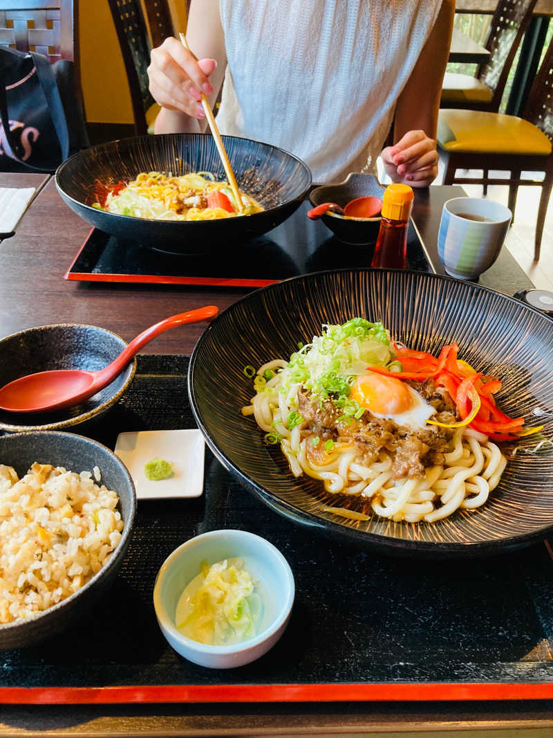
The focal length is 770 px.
Query: Could a parallel gripper set to 2 cm close around the wooden chopsticks located at (x=218, y=140)? Write 1 for yes and 0 for no.
Result: 1
Query: How wide must the gripper open to fit around the white small bowl located at (x=254, y=563)? Tell me briefly.
Result: 9.0 cm wide.
Query: How far does the white small bowl located at (x=254, y=563) lie from the point of view of this shot? Tell me briefly.
Result: Its depth is about 50.2 cm.
Query: Tell me the distance from the camera to the wooden chopsticks located at (x=218, y=140). Tell me briefly.
Result: Approximately 82.5 cm.
